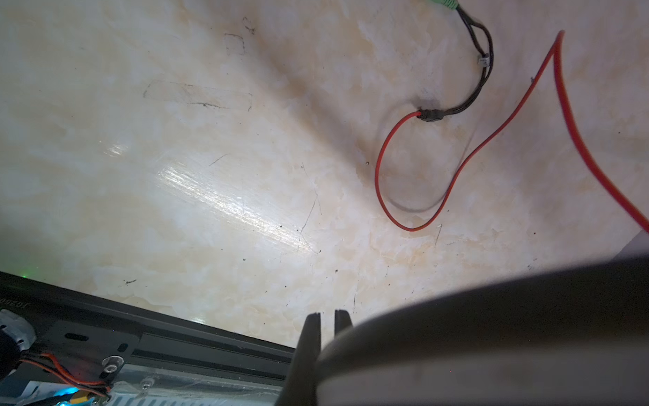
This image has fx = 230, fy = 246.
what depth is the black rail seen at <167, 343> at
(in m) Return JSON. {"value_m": 0.247}
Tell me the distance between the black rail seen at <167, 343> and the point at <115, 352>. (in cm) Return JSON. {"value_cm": 4.1}
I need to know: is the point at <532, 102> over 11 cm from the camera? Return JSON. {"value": true}
